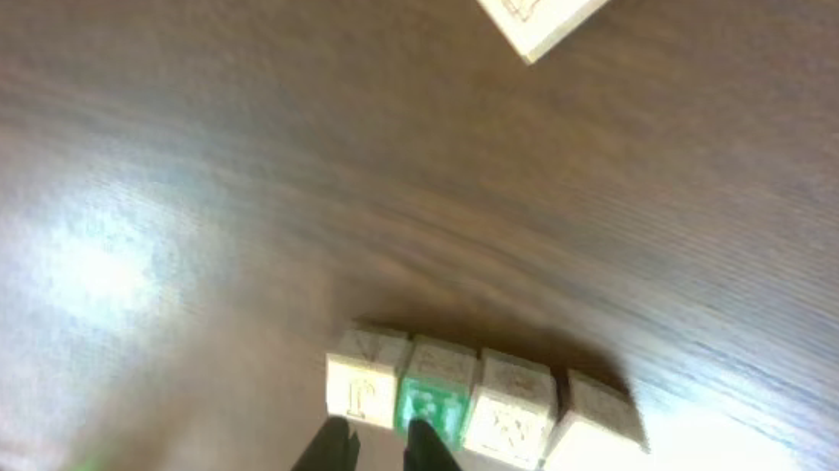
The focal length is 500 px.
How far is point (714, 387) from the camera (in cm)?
20.0
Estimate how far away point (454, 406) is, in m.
0.203
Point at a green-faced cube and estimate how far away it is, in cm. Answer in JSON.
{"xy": [437, 378], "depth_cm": 20.6}
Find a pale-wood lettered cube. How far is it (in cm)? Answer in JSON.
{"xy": [367, 360], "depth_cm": 21.1}
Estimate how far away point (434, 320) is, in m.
0.226
